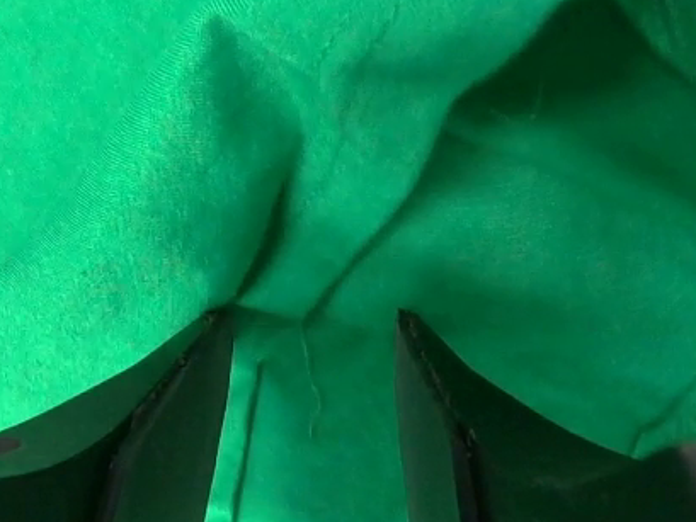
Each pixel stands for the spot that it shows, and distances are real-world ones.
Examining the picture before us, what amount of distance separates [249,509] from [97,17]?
0.427ft

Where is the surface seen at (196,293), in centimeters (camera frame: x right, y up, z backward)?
(-3.6, -0.8, -15.8)

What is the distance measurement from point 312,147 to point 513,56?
0.146 feet

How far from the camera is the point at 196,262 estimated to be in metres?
0.155

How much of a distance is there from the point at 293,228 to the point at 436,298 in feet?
0.116

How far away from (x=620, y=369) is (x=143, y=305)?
0.110m

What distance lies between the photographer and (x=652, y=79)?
123 mm

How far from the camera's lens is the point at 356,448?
0.166 meters

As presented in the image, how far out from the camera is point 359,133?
136mm

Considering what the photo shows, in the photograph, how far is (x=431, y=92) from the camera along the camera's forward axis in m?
0.130

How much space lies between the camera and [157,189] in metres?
0.149

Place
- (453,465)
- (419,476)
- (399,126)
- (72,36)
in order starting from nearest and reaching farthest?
(453,465), (419,476), (399,126), (72,36)

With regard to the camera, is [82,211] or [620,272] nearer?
[620,272]

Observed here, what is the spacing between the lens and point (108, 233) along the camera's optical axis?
0.158 m

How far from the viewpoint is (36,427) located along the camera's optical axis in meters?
0.083

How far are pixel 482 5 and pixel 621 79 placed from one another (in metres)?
0.031

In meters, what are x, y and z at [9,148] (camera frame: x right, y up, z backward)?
(-0.088, 0.029, -0.171)

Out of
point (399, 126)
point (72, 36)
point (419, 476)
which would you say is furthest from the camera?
point (72, 36)

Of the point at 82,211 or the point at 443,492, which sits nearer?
the point at 443,492

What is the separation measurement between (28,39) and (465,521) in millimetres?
153

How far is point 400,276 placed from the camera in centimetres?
14.7

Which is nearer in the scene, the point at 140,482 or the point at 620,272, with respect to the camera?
the point at 140,482

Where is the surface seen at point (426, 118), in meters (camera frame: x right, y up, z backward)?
(0.016, 0.028, -0.133)
